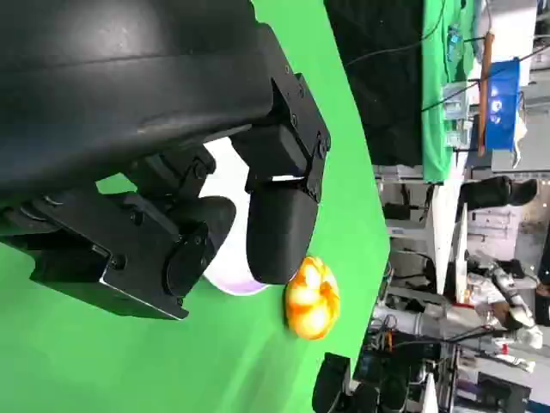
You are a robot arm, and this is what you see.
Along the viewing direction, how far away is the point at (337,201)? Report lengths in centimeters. 54.9 centimeters
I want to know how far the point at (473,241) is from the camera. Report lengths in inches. 173.1 inches
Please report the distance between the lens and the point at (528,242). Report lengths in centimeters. 408.8 centimeters
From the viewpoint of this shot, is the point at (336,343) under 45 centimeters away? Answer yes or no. no
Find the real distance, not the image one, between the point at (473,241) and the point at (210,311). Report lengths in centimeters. 485.0 centimeters
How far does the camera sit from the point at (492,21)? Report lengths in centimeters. 169.0 centimeters
